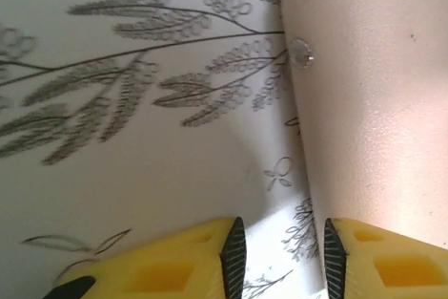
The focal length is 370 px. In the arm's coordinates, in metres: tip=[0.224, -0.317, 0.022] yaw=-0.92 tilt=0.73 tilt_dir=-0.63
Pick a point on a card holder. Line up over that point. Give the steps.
Card holder: pixel (398, 87)
Going straight down, the gripper lands at: (263, 220)
Error right in the image: about 0.020 m
Error up in the image: about 0.038 m
Image right, in the arm's axes = (cos(yaw), sin(yaw)) = (cos(-0.92), sin(-0.92)) = (0.606, -0.796)
Image up, in the arm's axes = (-sin(yaw), cos(yaw)) = (0.796, 0.606)
Move = error right * image right + error up * image up = 0.020 * (0.606, -0.796) + 0.038 * (0.796, 0.606) = (0.042, 0.007) m
Target = tip + move = (0.224, -0.317) + (0.042, 0.007) = (0.266, -0.310) m
Length of the move = sqrt(0.042^2 + 0.007^2) = 0.043 m
Already lined up (within 0.02 m)? 0.043 >= 0.02, so no
